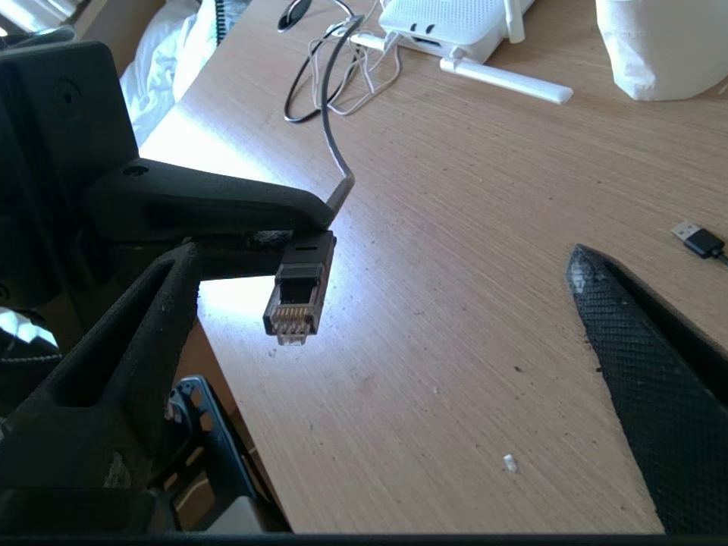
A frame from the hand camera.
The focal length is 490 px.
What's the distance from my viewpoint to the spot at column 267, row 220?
15 cm
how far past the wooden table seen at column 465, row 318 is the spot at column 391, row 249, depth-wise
8 cm
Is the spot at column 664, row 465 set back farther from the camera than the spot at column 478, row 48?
no
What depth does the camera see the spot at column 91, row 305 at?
17 cm
